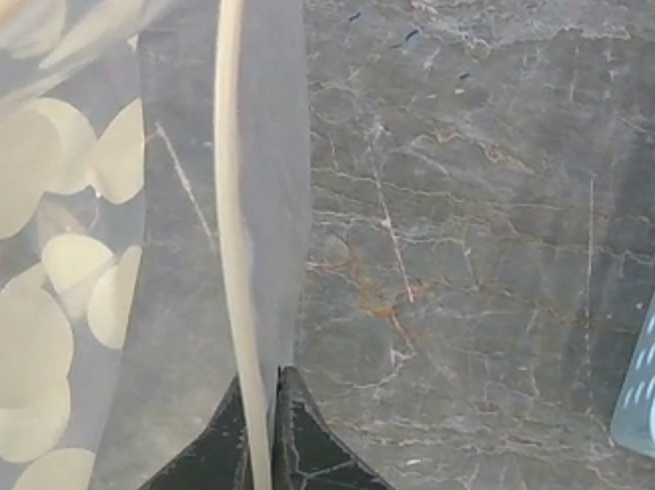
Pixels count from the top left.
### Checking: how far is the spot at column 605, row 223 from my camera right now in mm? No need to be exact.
about 333 millimetres

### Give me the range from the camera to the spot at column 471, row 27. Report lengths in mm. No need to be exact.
about 363 millimetres

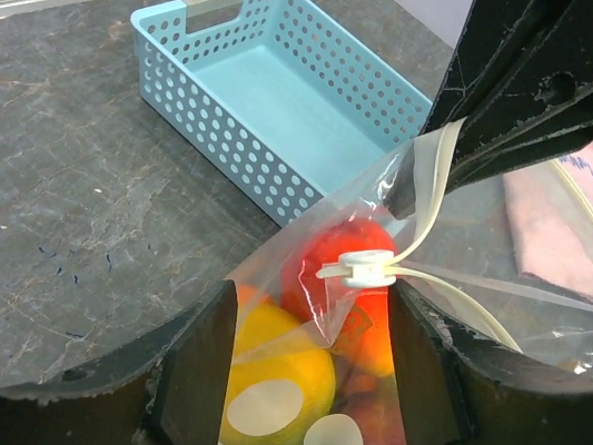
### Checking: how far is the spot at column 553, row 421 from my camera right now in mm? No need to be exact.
about 45 millimetres

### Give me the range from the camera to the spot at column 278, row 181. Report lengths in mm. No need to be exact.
about 370 millimetres

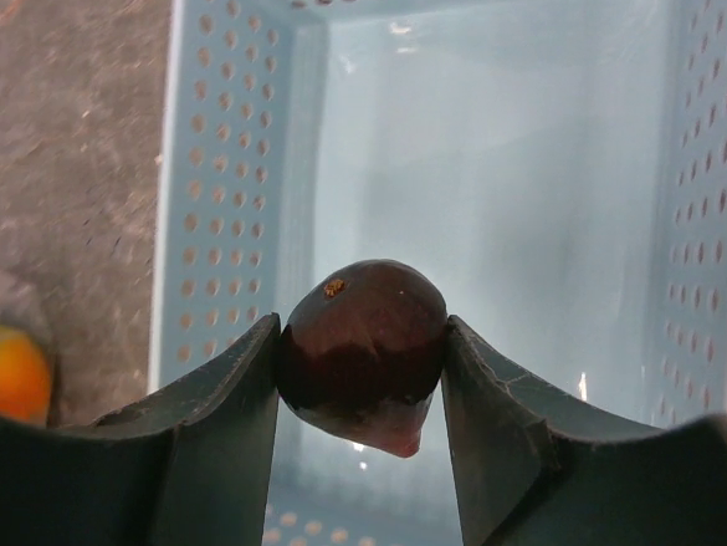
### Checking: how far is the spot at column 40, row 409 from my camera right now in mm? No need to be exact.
about 331 millimetres

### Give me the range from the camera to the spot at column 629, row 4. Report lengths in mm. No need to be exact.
about 207 millimetres

